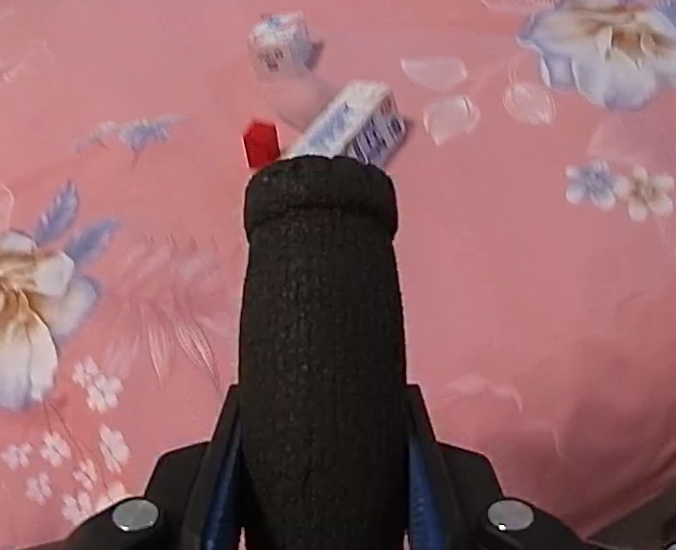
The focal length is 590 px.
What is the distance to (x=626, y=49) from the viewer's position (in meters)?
0.467

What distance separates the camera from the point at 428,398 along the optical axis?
0.325 metres

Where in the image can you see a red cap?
[261,146]

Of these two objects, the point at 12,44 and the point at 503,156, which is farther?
the point at 12,44

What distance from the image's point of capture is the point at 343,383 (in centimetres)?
9.7

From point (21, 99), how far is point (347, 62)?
43.3 centimetres

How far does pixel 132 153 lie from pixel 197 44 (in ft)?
0.603

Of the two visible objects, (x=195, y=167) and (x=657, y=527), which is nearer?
(x=195, y=167)

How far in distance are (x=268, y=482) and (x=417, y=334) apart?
0.263 metres

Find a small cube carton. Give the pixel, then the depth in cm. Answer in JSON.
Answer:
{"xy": [280, 45], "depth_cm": 50.8}

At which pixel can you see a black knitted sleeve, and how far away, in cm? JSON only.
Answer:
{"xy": [324, 372], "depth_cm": 9.7}

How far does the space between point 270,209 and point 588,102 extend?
40.5cm

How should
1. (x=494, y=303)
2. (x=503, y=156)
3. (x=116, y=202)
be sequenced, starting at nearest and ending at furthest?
(x=494, y=303) → (x=503, y=156) → (x=116, y=202)

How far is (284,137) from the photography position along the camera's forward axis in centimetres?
48.4

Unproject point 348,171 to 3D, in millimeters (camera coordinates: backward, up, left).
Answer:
(-111, 20, -2)

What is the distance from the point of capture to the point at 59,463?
346mm

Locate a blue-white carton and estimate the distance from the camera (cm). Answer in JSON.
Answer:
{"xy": [352, 127], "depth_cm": 41.3}

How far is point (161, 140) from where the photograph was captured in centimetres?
51.4

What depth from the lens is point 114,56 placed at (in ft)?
2.151

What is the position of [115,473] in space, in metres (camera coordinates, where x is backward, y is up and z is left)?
(-0.335, -0.125, 0.138)

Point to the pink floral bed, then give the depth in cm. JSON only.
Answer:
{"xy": [132, 26], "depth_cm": 69.6}

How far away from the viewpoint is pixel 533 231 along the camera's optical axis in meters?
0.373
